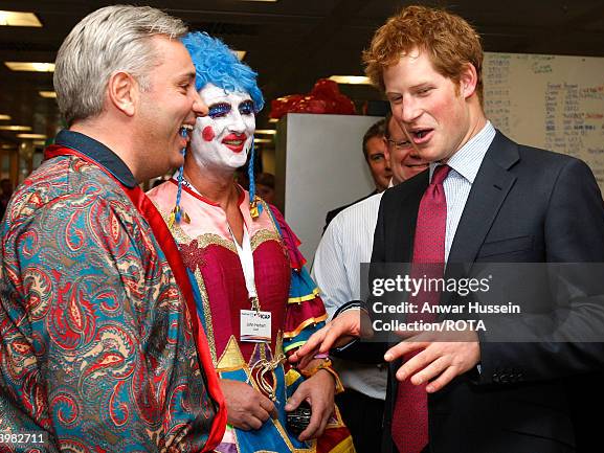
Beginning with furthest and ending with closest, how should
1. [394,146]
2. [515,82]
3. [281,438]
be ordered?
[515,82]
[394,146]
[281,438]

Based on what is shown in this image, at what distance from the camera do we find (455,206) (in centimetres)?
182

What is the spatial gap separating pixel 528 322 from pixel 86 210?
888 mm

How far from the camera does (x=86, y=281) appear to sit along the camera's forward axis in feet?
4.02

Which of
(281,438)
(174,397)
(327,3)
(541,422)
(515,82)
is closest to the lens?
(174,397)

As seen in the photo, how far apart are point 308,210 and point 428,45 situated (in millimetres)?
2169

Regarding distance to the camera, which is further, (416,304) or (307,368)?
(307,368)

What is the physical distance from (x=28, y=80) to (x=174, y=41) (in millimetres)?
9629

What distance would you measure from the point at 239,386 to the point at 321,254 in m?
0.89

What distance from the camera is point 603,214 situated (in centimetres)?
165

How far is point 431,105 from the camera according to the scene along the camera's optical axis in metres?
1.81

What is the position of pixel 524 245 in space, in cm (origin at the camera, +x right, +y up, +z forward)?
(47, -4, 164)

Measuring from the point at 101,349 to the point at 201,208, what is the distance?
103 centimetres

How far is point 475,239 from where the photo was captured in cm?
168

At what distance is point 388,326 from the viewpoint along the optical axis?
1.82 metres

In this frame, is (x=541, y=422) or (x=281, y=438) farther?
(x=281, y=438)

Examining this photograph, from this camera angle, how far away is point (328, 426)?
7.42ft

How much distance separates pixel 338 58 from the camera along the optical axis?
8562 mm

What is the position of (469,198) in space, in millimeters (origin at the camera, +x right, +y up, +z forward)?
(370, 62, 1727)

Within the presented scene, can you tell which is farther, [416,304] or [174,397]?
[416,304]

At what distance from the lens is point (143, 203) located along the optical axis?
4.87 ft

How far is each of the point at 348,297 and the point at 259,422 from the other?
74cm

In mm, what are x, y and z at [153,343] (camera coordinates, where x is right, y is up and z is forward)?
(-255, -201, 1339)
